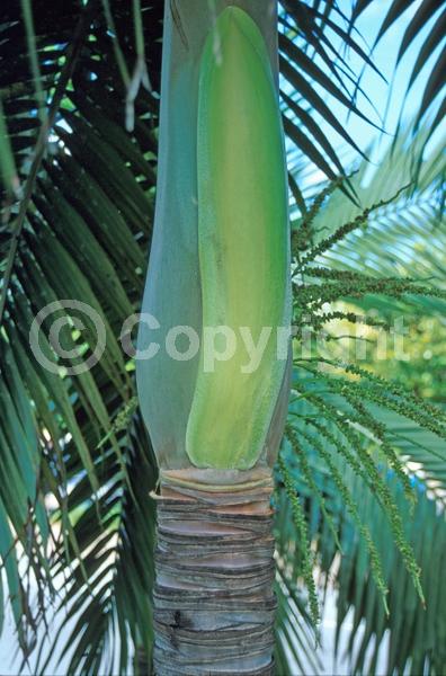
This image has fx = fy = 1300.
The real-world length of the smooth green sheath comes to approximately 0.47 m.
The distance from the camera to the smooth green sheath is 1.32 m.
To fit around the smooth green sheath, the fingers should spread 0.09 m.
